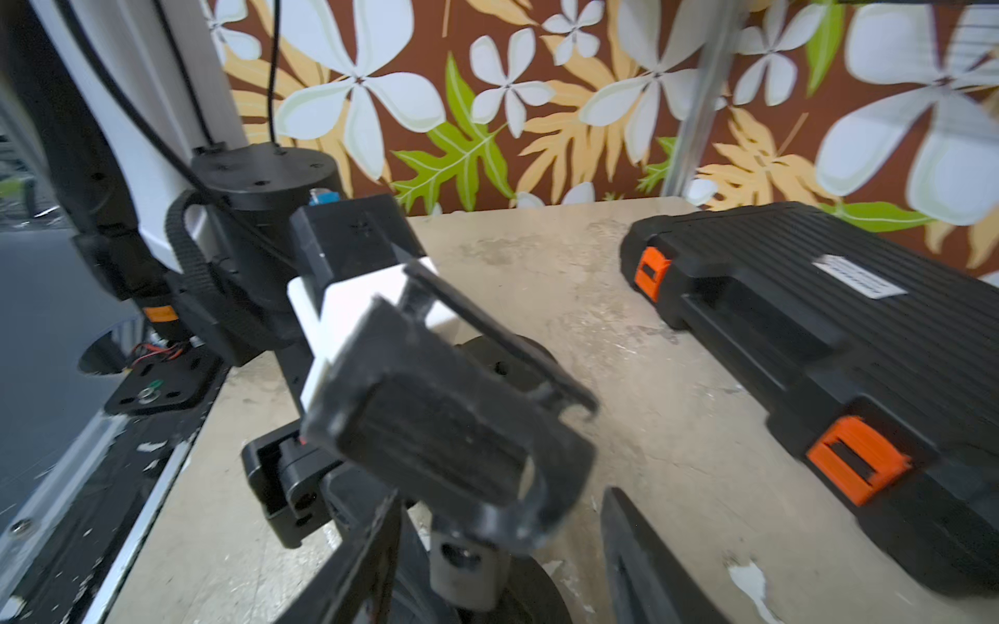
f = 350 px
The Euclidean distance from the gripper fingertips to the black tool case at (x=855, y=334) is 33.3 cm.
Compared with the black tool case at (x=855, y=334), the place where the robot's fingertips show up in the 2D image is lower.
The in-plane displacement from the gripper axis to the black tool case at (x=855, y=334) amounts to 27.8 cm right and 4.9 cm down.
